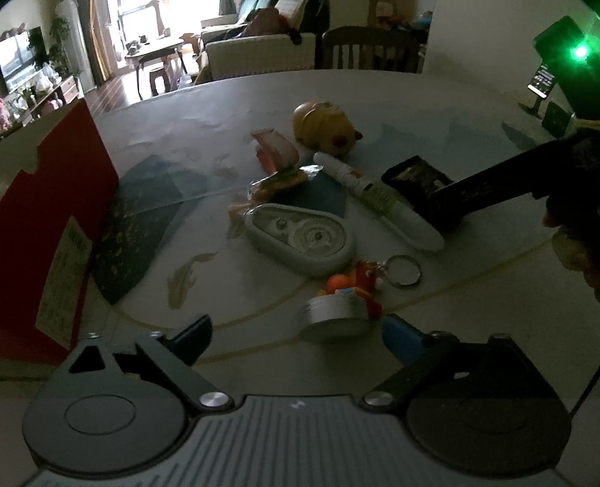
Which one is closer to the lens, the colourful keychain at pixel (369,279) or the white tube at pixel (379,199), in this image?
the colourful keychain

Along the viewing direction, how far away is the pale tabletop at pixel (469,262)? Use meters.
roughly 0.199 m

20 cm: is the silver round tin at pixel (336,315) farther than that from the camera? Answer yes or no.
no

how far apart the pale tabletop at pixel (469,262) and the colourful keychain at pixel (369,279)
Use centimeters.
roughly 9.5 cm

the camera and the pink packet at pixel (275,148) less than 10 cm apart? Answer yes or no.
no

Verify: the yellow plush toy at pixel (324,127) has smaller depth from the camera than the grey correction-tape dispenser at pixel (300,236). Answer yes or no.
no

